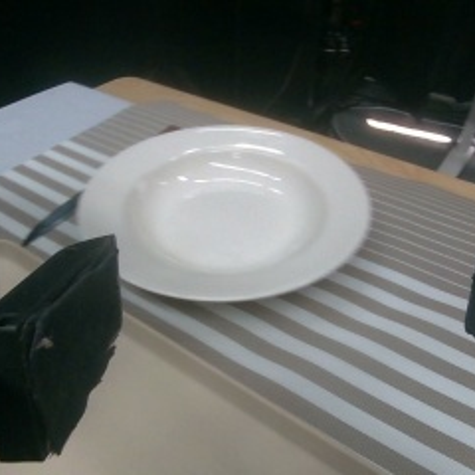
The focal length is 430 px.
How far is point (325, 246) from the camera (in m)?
0.289
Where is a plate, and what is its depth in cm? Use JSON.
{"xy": [232, 204], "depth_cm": 36.0}
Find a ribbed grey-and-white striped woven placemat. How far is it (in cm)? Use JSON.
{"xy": [355, 351], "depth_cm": 26.1}
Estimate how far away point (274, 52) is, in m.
1.437
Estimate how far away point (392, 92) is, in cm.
183.0
